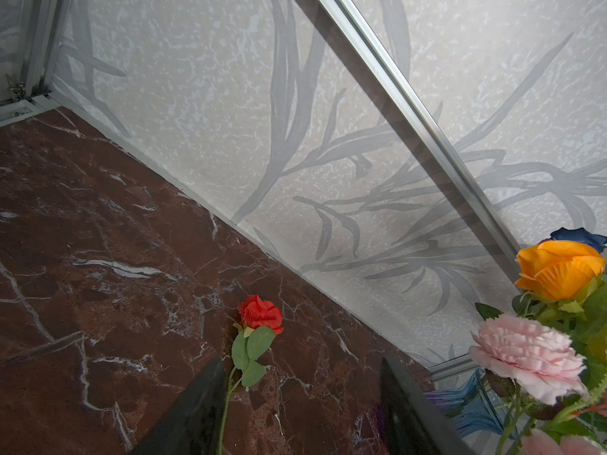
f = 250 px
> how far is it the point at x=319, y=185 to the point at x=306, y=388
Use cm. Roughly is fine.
35
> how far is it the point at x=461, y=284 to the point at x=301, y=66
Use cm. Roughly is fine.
61
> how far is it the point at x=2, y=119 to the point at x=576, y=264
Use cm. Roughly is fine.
71
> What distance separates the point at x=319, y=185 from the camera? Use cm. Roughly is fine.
52
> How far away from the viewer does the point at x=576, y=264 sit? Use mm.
254
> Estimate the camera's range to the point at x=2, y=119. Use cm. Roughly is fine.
34
